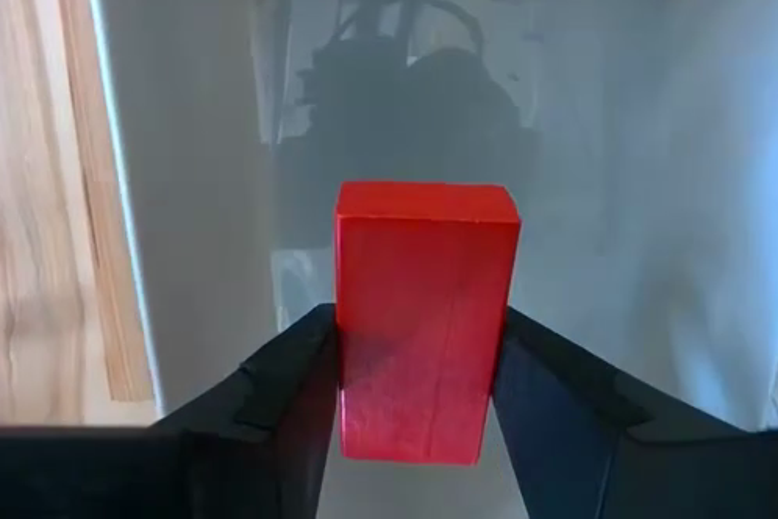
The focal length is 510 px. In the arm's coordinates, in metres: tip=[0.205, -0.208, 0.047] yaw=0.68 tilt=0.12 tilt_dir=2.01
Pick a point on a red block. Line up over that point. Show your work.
Red block: pixel (428, 308)
Spot straight below the gripper: (418, 330)
Error right in the picture ≈ 0.000 m
Error up in the picture ≈ 0.011 m
Picture right, in the arm's axes = (cos(yaw), sin(yaw)) = (cos(0.68), sin(0.68)) = (0.778, 0.629)
Picture up, in the arm's axes = (-sin(yaw), cos(yaw)) = (-0.629, 0.778)
Move = error right × picture right + error up × picture up = 0.000 × (0.778, 0.629) + 0.011 × (-0.629, 0.778) = (-0.007, 0.009) m
New position = tip + move = (0.205, -0.208) + (-0.007, 0.009) = (0.198, -0.199) m
Distance to move = √((-0.007)² + 0.009²) = 0.011 m
Already lined up (within 0.02 m)? 0.011 < 0.02, so yes
